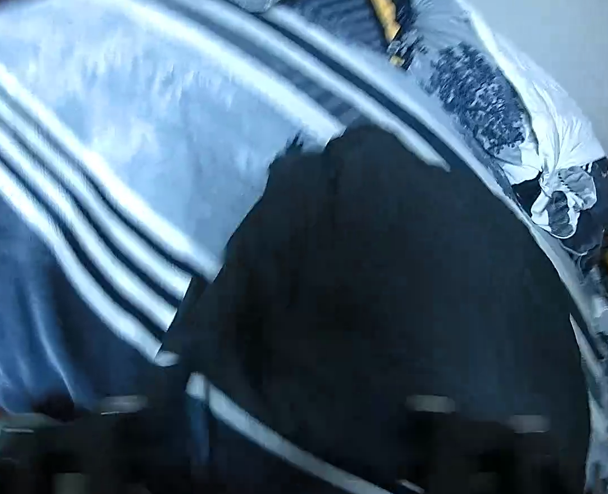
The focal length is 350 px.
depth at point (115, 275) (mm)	210
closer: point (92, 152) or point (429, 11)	point (92, 152)
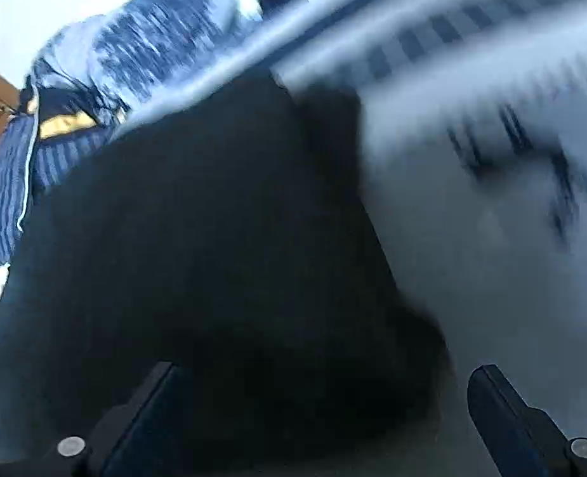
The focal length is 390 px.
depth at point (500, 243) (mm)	181
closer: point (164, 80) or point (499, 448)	point (499, 448)
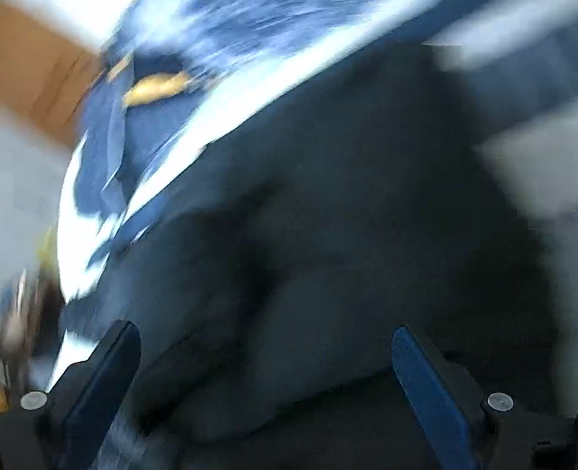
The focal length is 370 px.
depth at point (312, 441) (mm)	179
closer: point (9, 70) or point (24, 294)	point (24, 294)
